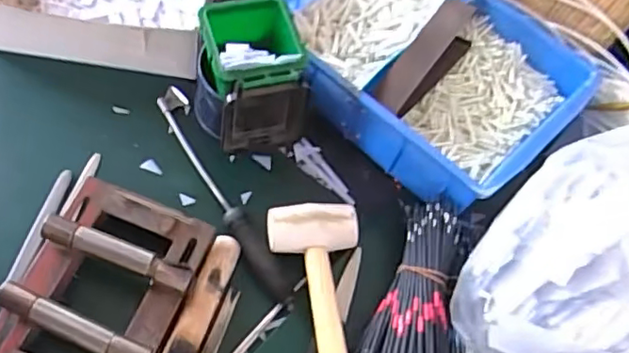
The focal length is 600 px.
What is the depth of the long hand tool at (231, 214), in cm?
59.5
